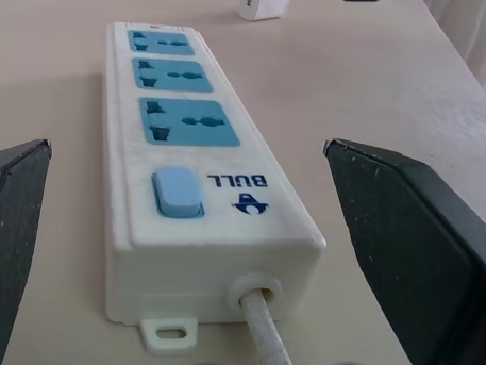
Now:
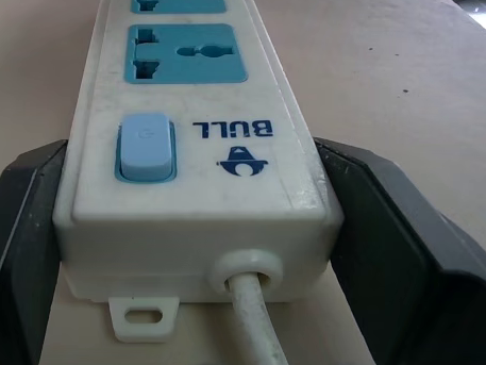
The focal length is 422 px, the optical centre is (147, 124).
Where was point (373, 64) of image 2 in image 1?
hidden
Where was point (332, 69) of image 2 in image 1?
hidden
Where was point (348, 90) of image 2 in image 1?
hidden
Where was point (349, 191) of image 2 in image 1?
on the gripper
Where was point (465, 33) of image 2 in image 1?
out of view
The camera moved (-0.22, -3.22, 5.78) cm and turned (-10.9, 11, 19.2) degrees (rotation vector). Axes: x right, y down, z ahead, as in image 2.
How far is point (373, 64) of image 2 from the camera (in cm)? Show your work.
Match in image 1: hidden, so can't triangulate
Depth by eye ~ 17.2 cm
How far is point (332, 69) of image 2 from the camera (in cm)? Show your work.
Match in image 1: hidden, so can't triangulate
Depth by eye ~ 17.1 cm
